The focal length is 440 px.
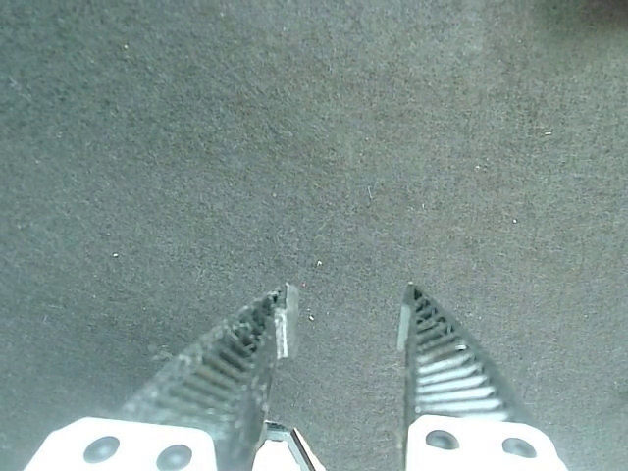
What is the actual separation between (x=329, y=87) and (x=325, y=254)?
0.067m

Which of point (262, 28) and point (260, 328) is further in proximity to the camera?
point (262, 28)

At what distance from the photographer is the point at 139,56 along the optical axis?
164 millimetres

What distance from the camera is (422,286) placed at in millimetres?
194

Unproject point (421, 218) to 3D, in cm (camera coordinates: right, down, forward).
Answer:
(4.7, -0.5, 18.5)

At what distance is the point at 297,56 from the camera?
0.166 m

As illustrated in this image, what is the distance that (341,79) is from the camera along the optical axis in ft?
0.553

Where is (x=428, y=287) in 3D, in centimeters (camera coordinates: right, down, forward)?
(5.2, 2.6, 19.5)

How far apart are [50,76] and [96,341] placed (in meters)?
0.110

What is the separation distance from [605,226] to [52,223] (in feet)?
0.755

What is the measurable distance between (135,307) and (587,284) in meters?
0.198

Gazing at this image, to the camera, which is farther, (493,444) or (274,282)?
(274,282)

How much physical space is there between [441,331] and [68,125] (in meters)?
0.152

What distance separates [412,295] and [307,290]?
77 mm

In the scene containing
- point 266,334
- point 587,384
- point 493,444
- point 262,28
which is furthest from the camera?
point 587,384

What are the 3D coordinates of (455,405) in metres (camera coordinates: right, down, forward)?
(0.028, 0.034, 0.085)

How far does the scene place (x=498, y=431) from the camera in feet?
0.255

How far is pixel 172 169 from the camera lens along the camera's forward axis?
17.6 cm

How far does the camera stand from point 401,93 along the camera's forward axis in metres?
0.171

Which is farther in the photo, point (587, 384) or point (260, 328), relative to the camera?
point (587, 384)

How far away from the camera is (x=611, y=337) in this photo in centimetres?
20.6

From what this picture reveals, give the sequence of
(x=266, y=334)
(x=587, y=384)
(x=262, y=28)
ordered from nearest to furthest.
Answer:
(x=266, y=334) → (x=262, y=28) → (x=587, y=384)

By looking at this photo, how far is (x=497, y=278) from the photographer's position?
0.195m
